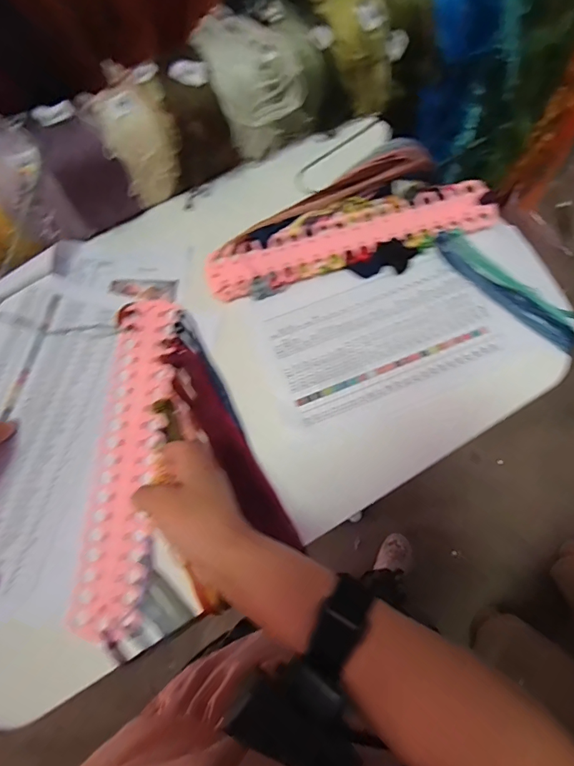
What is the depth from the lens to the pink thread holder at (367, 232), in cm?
44.6
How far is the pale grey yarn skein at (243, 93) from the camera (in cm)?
45.4
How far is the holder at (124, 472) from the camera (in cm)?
39.0
